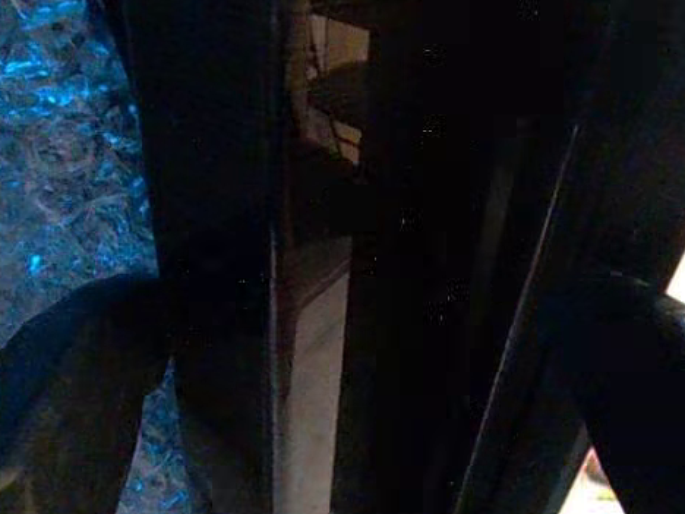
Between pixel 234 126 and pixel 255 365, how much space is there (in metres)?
0.037

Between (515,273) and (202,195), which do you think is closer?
(202,195)

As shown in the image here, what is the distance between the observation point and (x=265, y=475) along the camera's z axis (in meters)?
0.103

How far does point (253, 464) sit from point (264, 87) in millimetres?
63

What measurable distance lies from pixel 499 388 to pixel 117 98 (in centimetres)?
8.2

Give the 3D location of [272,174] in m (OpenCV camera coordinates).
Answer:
(-0.009, -0.010, 0.075)

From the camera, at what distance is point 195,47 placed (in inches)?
2.64

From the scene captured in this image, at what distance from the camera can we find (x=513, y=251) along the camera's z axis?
11.0 cm

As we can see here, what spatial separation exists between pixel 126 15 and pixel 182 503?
0.343 ft

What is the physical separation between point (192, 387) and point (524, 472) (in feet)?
0.230

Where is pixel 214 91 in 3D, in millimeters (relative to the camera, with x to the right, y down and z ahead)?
(-15, -20, 70)

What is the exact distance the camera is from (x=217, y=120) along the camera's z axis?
0.071 meters

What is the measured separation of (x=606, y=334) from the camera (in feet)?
0.274

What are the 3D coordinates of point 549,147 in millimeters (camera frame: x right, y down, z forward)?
(34, -18, 97)

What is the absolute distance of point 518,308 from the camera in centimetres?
11.3

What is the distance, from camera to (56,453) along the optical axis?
0.197ft

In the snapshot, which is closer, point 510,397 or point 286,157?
point 286,157

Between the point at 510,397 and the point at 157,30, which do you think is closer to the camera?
the point at 157,30

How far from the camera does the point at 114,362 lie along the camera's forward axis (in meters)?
0.075

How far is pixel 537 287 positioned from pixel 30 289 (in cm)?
9.1

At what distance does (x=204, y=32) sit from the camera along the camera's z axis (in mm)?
67
